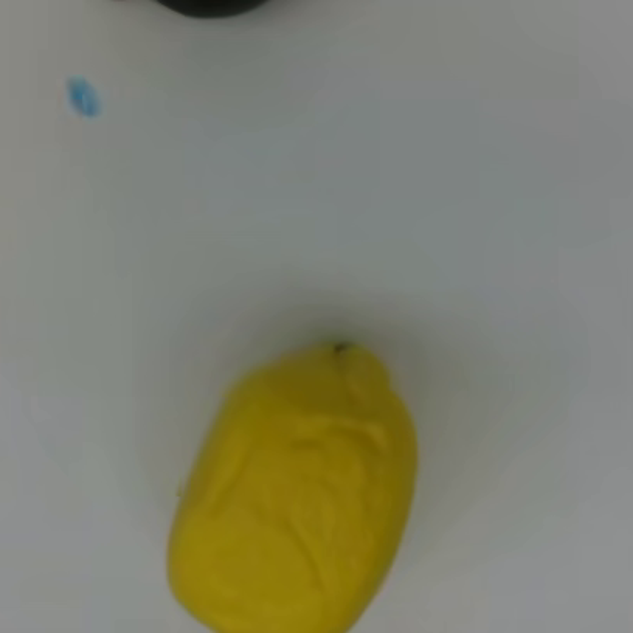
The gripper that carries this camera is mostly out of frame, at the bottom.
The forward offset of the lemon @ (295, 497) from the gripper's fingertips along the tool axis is 4.2 inches.
